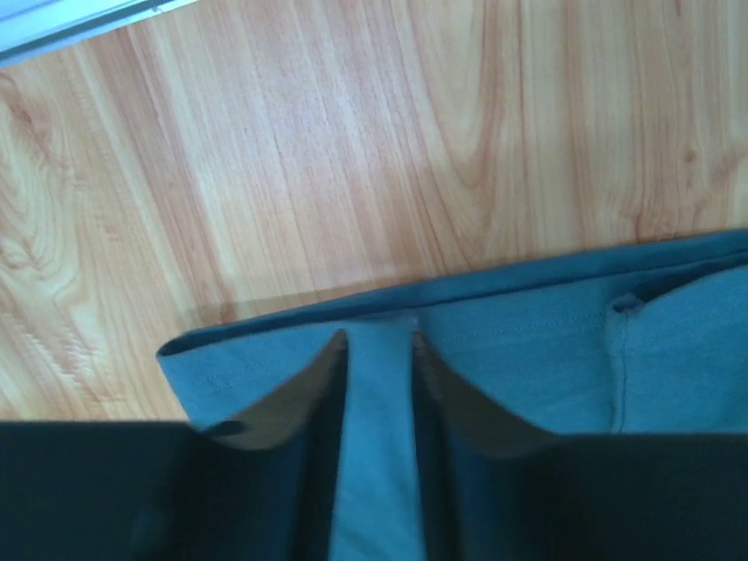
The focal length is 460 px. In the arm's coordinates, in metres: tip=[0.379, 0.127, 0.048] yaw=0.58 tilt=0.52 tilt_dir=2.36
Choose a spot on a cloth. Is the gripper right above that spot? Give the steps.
Cloth: pixel (622, 339)
Spot straight below the gripper: (389, 305)
Gap right in the image ≈ 0.088 m
Gap up in the image ≈ -0.008 m
Image right, in the arm's axes = (cos(yaw), sin(yaw)) = (cos(0.58), sin(0.58)) = (0.836, 0.548)
Image up, in the arm's axes = (-sin(yaw), cos(yaw)) = (-0.548, 0.836)
Move = gap right * image right + gap up * image up = 0.088 * (0.836, 0.548) + (-0.008) * (-0.548, 0.836) = (0.078, 0.042) m
New position = tip + move = (0.379, 0.127) + (0.078, 0.042) = (0.457, 0.169) m
Distance to move = sqrt(0.078^2 + 0.042^2) = 0.089 m
Lined up (within 0.02 m)? 0.089 >= 0.02, so no
